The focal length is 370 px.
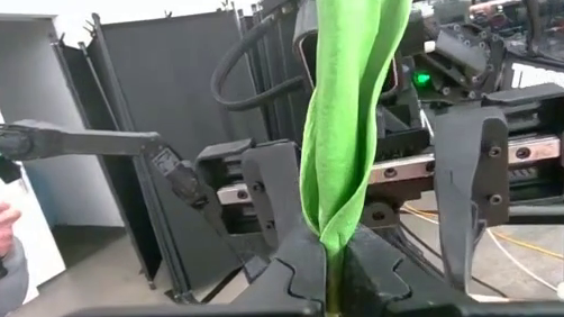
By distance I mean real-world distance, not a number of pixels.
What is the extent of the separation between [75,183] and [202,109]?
205.1 centimetres

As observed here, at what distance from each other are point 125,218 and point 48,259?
1.13 meters

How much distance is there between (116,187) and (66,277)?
1.20 meters

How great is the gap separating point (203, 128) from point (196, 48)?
490 millimetres

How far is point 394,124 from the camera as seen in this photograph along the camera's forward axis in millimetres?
187

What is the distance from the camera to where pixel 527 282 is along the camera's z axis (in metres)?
1.84

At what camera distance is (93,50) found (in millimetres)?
2192

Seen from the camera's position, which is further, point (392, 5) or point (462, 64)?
point (462, 64)

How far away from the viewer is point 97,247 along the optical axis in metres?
3.54

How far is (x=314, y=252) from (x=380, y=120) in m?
0.12

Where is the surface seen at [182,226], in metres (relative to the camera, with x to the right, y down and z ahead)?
(-0.629, 0.433, 2.342)

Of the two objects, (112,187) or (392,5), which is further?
(112,187)

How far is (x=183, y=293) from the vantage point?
7.914 ft

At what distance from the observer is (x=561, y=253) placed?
2008 millimetres

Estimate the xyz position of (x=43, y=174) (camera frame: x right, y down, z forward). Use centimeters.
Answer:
(-233.5, 16.1, 365.0)

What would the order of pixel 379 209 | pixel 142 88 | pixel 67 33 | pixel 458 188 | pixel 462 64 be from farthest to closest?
1. pixel 67 33
2. pixel 142 88
3. pixel 462 64
4. pixel 379 209
5. pixel 458 188

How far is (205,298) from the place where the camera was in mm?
2428

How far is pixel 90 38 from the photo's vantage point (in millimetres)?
2156

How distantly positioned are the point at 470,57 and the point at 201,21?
2273mm

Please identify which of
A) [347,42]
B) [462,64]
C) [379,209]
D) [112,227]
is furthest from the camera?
[112,227]

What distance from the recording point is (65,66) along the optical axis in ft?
7.68

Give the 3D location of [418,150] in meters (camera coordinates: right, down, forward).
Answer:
(0.069, -0.004, 0.182)
